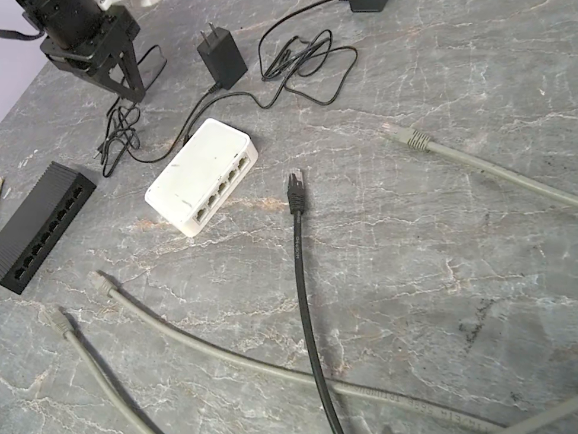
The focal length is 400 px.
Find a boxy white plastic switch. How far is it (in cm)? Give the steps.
Pixel: (211, 164)
Endpoints: (166, 219), (239, 130)
Size in pixels = √((239 − 166)² + (219 − 130)²) = 115 px
Real size ≈ 10.5 cm
Distance from the camera = focal length × real size / size in pixels = 400 × 10.5 / 115 = 36.5 cm
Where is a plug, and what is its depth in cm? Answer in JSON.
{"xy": [219, 50], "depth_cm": 42.5}
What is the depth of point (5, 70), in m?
0.715
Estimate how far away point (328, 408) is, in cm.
23.9
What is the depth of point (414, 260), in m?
0.276
